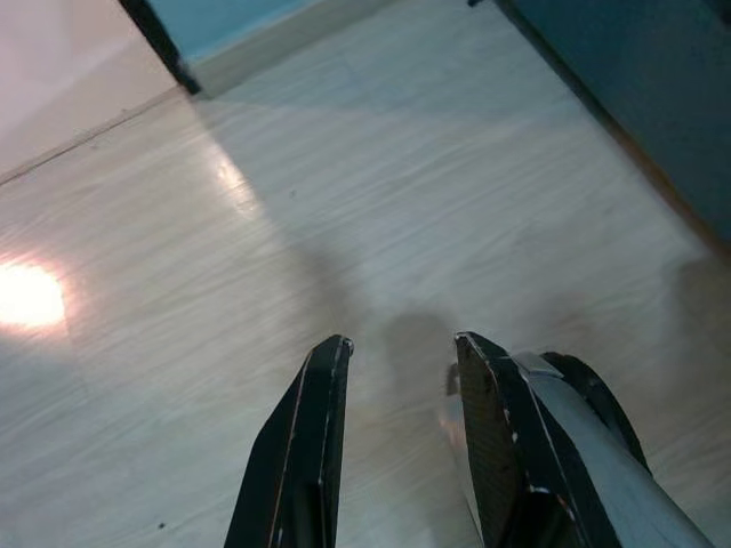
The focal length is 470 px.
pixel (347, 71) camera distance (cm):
73.6
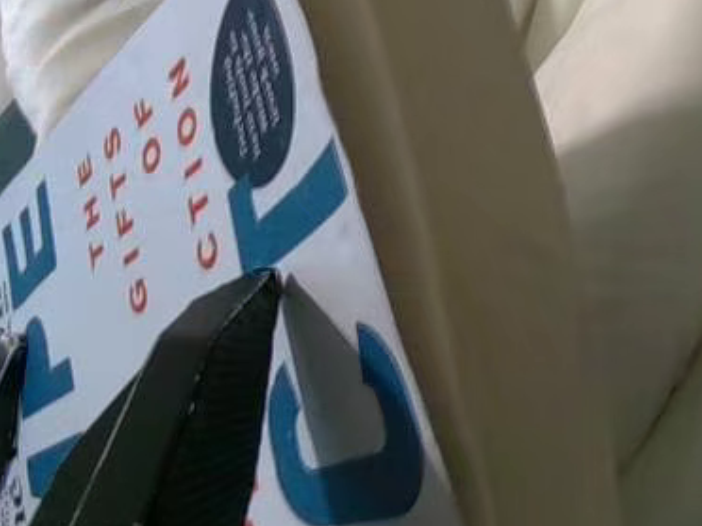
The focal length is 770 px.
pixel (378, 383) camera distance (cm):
9.9
